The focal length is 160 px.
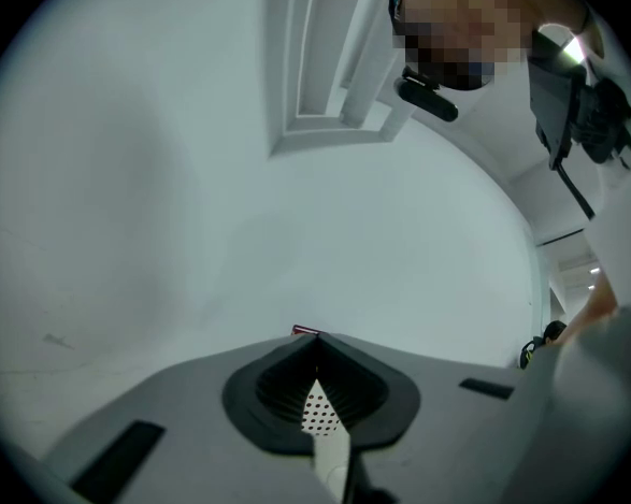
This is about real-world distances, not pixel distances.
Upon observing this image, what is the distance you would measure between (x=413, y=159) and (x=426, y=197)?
0.252m

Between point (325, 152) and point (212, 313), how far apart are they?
0.729 metres

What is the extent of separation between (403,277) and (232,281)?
57.2 cm

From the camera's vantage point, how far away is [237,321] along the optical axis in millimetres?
410

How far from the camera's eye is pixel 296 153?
60.4 cm

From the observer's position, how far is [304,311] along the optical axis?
1.485 feet

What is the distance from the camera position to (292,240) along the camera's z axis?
1.653 ft

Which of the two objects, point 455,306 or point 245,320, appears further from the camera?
point 455,306

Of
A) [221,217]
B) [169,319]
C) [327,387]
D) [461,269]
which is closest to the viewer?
[327,387]

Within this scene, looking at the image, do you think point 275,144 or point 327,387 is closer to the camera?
point 327,387

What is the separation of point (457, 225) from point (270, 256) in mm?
919

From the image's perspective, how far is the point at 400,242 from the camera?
0.577 metres

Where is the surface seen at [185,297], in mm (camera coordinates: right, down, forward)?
(-368, 126, 375)

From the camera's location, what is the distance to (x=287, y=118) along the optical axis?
0.590 meters

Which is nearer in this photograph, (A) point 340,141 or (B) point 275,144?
(B) point 275,144

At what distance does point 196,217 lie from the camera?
41.5 cm

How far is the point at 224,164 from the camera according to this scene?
1.402 ft

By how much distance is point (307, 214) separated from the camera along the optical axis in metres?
0.537

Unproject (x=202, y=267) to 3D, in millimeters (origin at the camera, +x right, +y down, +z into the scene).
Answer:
(-331, 43, 418)

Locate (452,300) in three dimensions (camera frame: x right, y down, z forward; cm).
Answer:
(59.2, 20.7, 56.3)

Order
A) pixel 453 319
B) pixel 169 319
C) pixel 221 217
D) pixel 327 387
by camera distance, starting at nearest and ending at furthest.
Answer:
pixel 327 387 < pixel 169 319 < pixel 221 217 < pixel 453 319

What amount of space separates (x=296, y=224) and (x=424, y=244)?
20.58 inches

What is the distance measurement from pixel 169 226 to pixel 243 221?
0.224 meters
